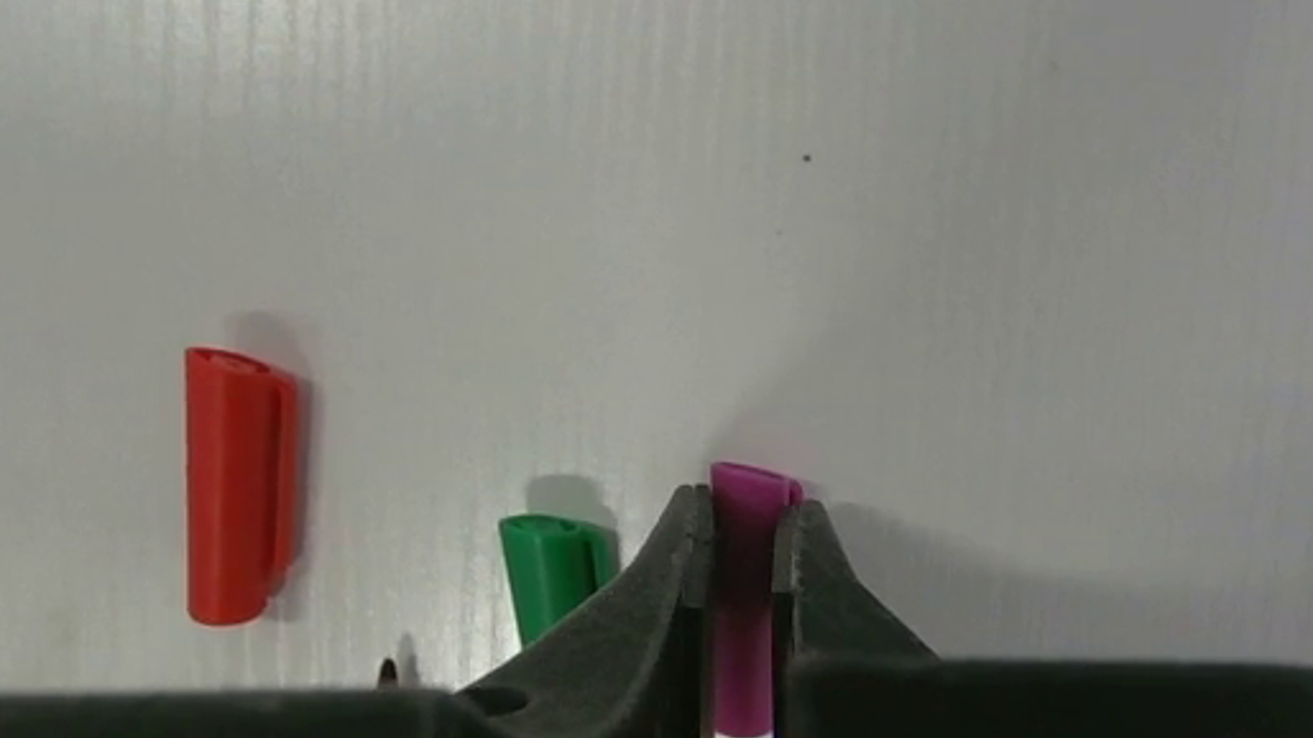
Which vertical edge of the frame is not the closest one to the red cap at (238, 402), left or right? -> right
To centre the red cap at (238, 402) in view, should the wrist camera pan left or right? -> left
